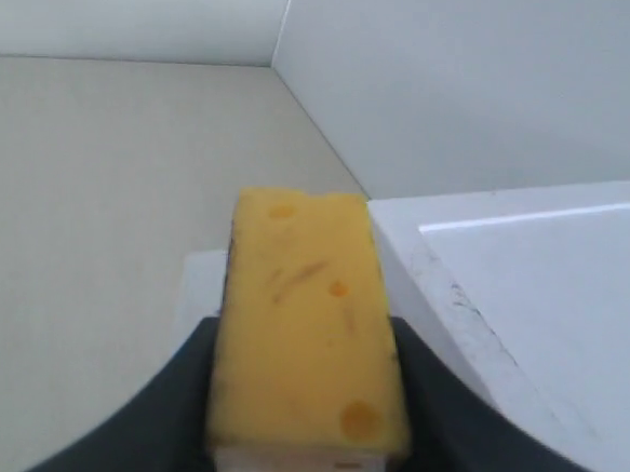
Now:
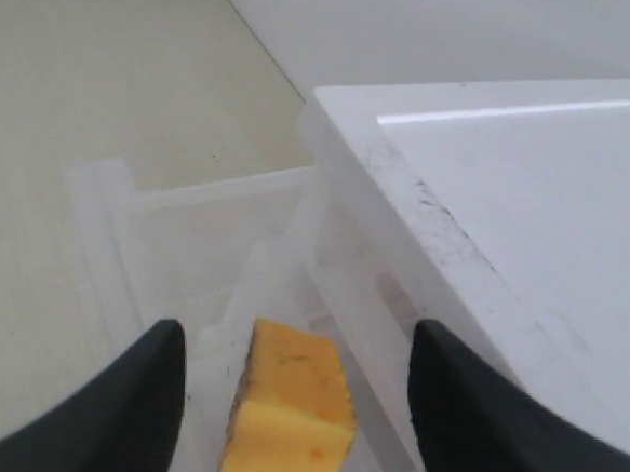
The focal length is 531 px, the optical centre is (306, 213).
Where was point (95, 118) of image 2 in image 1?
[168, 194]
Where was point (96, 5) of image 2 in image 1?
[169, 91]
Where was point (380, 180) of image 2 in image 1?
[422, 284]
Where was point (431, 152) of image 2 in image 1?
[465, 256]
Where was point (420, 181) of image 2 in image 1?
[455, 284]
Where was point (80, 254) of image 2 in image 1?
[154, 319]
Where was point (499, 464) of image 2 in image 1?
on the gripper
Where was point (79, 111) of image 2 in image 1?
[154, 188]
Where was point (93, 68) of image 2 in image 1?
[166, 148]
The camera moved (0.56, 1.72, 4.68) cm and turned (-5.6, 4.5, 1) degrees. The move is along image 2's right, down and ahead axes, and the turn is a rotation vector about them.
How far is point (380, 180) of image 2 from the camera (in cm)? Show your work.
In image 1: (422, 284)
Lens distortion: small
With the camera's turn undone = (422, 284) rotated by (5.6, -4.5, -1) degrees = (379, 229)
Shift in y = 229 - 180 = 49 px
Pixels from centre = 229 - 213 = 16 px
Depth = (focal length · move down - pixels from centre · move ahead) / shift = (531 · 1.72 - 16 · 4.68) / 49 = (913.32 - 74.88) / 49 = 838.44 / 49 = 17.1 cm
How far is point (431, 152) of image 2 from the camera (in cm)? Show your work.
In image 1: (465, 256)
Lens distortion: small
With the camera's turn undone = (465, 256) rotated by (5.6, -4.5, -1) degrees = (420, 201)
Shift in y = 201 - 152 = 49 px
Pixels from centre = 201 - 213 = -12 px
Depth = (focal length · move down - pixels from centre · move ahead) / shift = (531 · 1.72 - (-12) · 4.68) / 49 = (913.32 - (-56.16)) / 49 = 969.48 / 49 = 19.8 cm
